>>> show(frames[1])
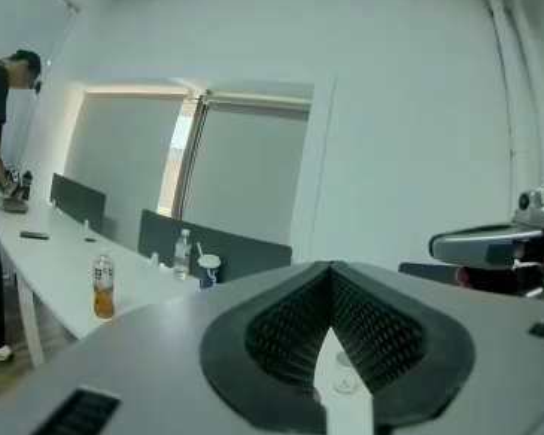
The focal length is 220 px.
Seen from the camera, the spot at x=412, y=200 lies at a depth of 0.891 m.
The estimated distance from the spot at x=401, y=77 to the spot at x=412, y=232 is 0.786 m.
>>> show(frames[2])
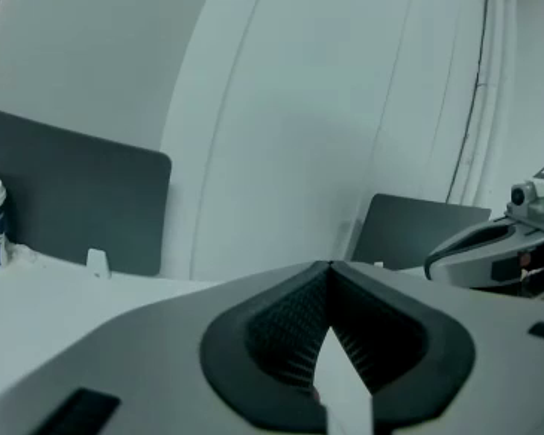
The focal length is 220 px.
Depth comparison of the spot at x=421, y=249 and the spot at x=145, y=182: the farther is the spot at x=421, y=249.
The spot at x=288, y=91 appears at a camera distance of 0.454 m.
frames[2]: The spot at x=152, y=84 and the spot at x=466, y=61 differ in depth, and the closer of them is the spot at x=152, y=84.
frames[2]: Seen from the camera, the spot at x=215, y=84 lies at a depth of 0.386 m.
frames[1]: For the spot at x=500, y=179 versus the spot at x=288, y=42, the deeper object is the spot at x=288, y=42.
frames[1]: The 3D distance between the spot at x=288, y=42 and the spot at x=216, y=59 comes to 0.434 m.
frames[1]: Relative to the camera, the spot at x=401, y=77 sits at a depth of 0.850 m.
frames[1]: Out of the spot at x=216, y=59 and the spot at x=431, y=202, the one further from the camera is the spot at x=216, y=59.
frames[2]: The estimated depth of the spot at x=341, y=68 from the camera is 0.462 m.
